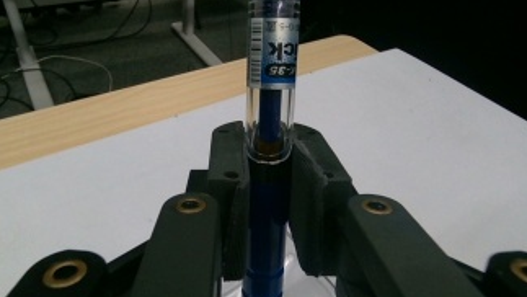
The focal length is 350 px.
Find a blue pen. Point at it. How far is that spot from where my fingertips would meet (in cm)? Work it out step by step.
Where the fingertips would meet: pixel (271, 170), depth ~ 11.2 cm
Blue pen: pixel (266, 281), depth ~ 10.9 cm
Ahead = object depth - fingertip depth = 10.9 - 11.2 = -0.3 cm
Right of the fingertips ~ -0.2 cm
Down from the fingertips ~ 3.4 cm
Straight-line distance = sqrt(ahead**2 + right**2 + down**2) = sqrt((-0.3)**2 + (-0.2)**2 + 3.4**2) = 3.4 cm
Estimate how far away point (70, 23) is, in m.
1.708
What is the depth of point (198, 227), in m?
0.068
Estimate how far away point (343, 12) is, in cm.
124.9
